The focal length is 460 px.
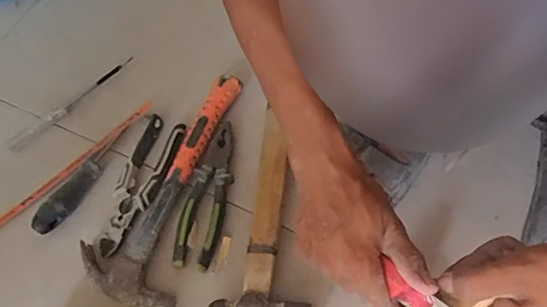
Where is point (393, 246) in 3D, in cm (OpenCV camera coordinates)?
(9.1, 7.1, 35.2)

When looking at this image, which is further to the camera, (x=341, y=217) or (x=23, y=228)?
(x=23, y=228)

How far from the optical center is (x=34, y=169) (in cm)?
63.5

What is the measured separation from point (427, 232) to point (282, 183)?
0.598ft

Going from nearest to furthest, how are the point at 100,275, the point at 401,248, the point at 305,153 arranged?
the point at 401,248 → the point at 305,153 → the point at 100,275

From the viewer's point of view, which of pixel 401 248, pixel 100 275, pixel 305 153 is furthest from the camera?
pixel 100 275

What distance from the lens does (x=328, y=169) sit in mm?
374

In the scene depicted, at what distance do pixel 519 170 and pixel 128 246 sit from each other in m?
0.47

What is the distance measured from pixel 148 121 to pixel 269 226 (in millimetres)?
223

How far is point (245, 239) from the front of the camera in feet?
1.81

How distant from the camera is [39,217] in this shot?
1.792 feet

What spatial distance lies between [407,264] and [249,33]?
24.1cm

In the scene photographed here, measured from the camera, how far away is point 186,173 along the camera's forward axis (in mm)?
567

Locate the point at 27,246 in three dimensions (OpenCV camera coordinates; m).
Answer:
(-0.296, 0.111, 0.554)

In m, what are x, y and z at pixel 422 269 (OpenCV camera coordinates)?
(0.108, 0.084, 0.334)

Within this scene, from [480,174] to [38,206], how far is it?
0.54 meters

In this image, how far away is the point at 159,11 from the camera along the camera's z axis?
3.164 feet

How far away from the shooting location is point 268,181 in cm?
55.3

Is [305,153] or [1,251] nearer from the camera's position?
[305,153]

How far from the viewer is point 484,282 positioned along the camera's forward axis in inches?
12.22

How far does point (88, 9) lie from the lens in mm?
836
